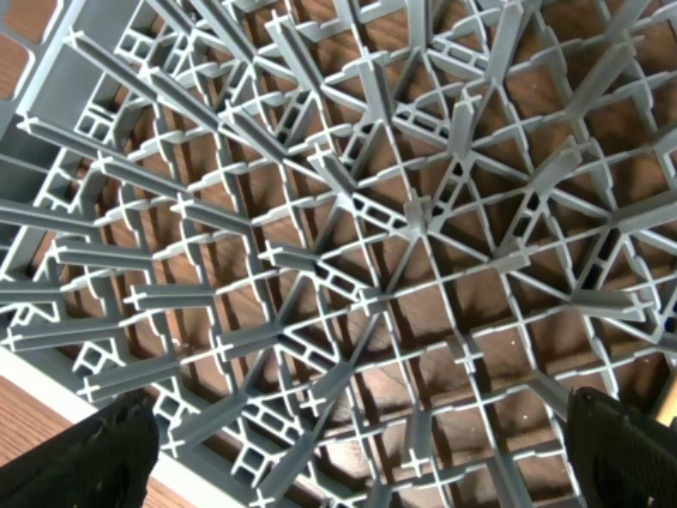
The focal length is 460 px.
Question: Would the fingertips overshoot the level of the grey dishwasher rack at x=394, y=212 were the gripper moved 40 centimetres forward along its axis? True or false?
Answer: true

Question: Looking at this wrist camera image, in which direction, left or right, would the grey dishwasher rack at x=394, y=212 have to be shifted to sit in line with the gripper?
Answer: left

